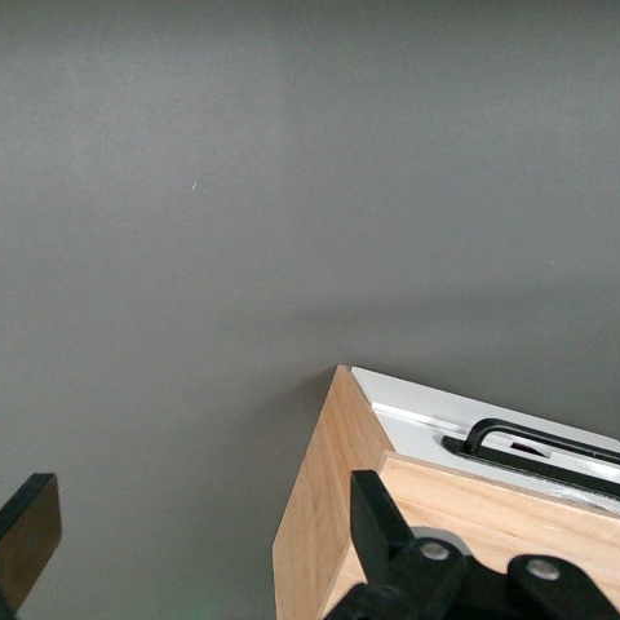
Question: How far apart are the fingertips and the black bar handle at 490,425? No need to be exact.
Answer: 13in

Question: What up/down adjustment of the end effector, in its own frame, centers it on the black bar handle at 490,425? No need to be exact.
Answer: down: 2in

